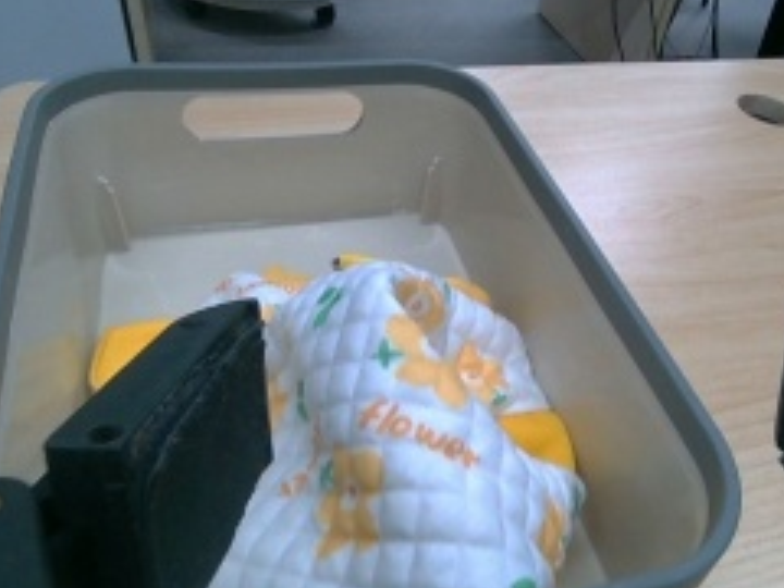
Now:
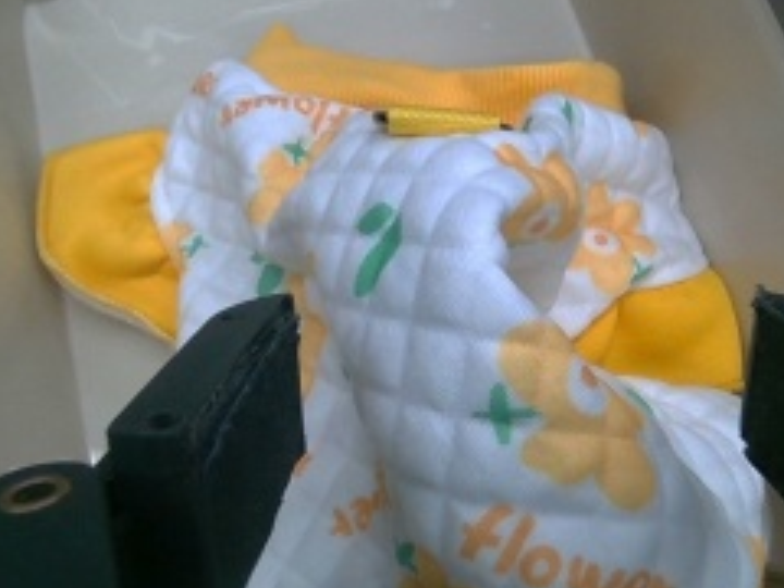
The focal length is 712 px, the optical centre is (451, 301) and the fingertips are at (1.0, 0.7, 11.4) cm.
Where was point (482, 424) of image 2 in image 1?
[375, 360]
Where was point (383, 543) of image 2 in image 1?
[311, 489]
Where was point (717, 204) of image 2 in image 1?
[555, 374]
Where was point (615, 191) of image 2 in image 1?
[483, 352]
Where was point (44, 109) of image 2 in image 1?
[105, 308]
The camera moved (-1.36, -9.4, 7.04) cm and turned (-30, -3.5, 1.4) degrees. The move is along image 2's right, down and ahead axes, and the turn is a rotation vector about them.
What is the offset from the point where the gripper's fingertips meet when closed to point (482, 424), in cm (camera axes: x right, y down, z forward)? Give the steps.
Same point in image 1: (375, 360)
Lens distortion: small
With the camera's turn undone = (375, 360) rotated by (30, 3.5, -1.4) degrees = (411, -33)
Parallax in y = -33 - 424 = -457 px
Pixels from centre = -33 - 301 = -334 px
Depth = (focal length * move down - pixels from centre * move ahead) / parallax = (712 * (-9.4) - (-334) * 7.04) / (-457) = (-6692.8 - (-2351.36)) / (-457) = -4341.44 / (-457) = 9.5 cm
Right of the camera = (x - centre x) * depth / focal length = (482 - 451) * 9.5 / 712 = 0.4 cm
Down from the camera = (y - centre y) * depth / focal length = (424 - 301) * 9.5 / 712 = 1.6 cm
From the fingertips = (right, down, depth) - fingertips = (0.4, 1.6, 9.5) - (1.0, 0.7, 11.4) = (-0.6, 0.9, -1.9) cm
Would closing now pinch that exact spot? yes
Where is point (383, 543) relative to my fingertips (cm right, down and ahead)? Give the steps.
Same point in image 1: (311, 489)
Lens distortion: small
With the camera's turn undone = (311, 489) rotated by (30, 3.5, -1.4) degrees = (356, 110)
Parallax in y = 110 - 543 = -433 px
Pixels from centre = 110 - 301 = -191 px
Depth = (focal length * move down - pixels from centre * move ahead) / parallax = (712 * (-9.4) - (-191) * 7.04) / (-433) = (-6692.8 - (-1344.64)) / (-433) = -5348.16 / (-433) = 12.4 cm
Right of the camera = (x - centre x) * depth / focal length = (383 - 451) * 12.4 / 712 = -1.2 cm
Down from the camera = (y - centre y) * depth / focal length = (543 - 301) * 12.4 / 712 = 4.2 cm
From the fingertips = (right, down, depth) - fingertips = (-1.2, 4.2, 12.4) - (1.0, 0.7, 11.4) = (-2.2, 3.5, 1.0) cm
Would closing now pinch that exact spot? no
